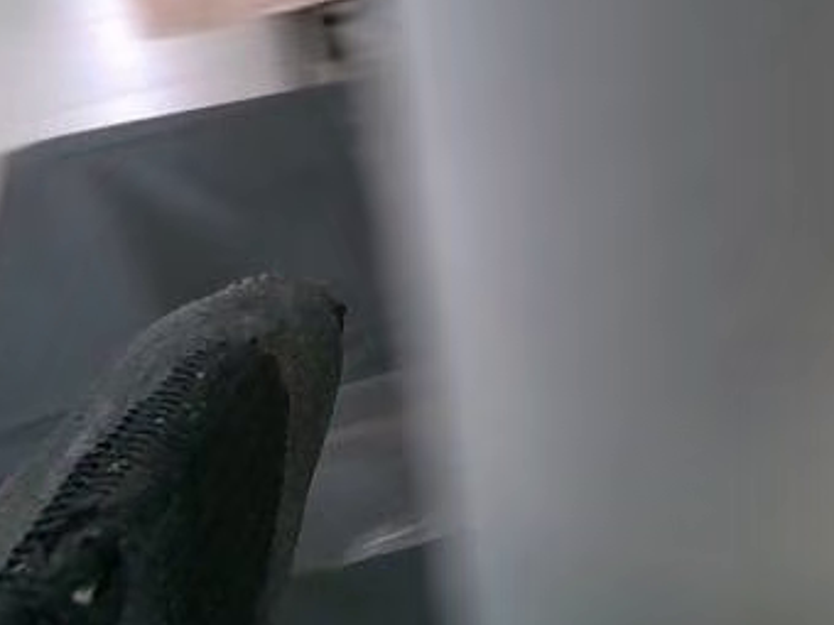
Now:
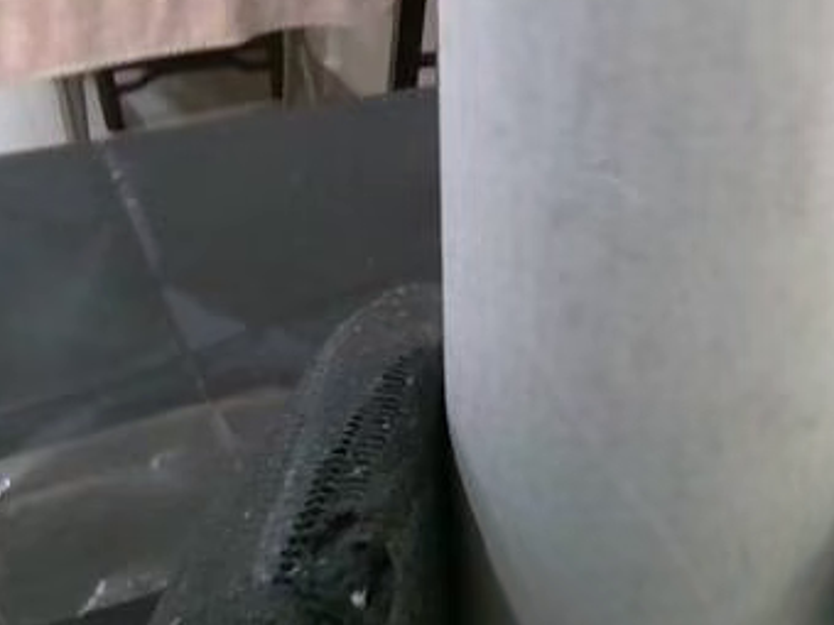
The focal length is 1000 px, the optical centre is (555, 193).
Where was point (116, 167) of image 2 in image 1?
[350, 114]
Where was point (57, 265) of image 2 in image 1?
[302, 212]
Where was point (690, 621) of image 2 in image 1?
moved
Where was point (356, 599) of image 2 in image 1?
on the gripper
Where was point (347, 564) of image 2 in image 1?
on the gripper
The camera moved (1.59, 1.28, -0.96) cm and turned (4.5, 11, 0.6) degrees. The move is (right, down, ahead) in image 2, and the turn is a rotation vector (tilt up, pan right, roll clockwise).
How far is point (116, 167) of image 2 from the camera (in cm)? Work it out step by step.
Match in image 1: (350, 114)
Lens distortion: small
Without the rotation = (350, 114) rotated by (-4.5, -11, -0.6) degrees = (140, 194)
Shift in y = 194 − 167 = 27 px
Pixels from centre = 194 − 193 = 1 px
Depth = (focal length × move down − pixels from centre × move ahead) ÷ shift = (1000 × 1.28 − 1 × (-0.96)) ÷ 27 = (1280 − (-0.96)) ÷ 27 = 1280.96 ÷ 27 = 47.4 cm
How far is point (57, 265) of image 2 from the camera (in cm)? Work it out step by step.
Match in image 1: (302, 212)
Lens distortion: small
Without the rotation = (302, 212) rotated by (-4.5, -11, -0.6) degrees = (83, 299)
Shift in y = 299 − 265 = 34 px
Pixels from centre = 299 − 193 = 106 px
Depth = (focal length × move down − pixels from centre × move ahead) ÷ shift = (1000 × 1.28 − 106 × (-0.96)) ÷ 34 = (1280 − (-101.76)) ÷ 34 = 1381.76 ÷ 34 = 40.6 cm
